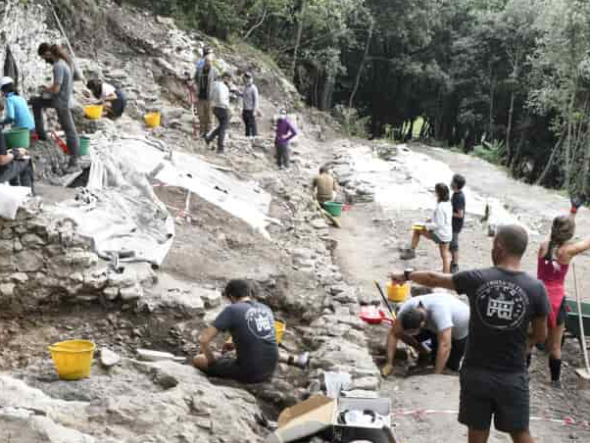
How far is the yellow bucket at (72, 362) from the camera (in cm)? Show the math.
Edge pixels: (49, 351), (95, 351)
True size: about 32.2 cm
Size in the image = 95 - 49 = 46 px
Focal length: about 780 px
Depth = focal length * true size / size in the image = 780 * 32.2 / 46 = 546.0 cm
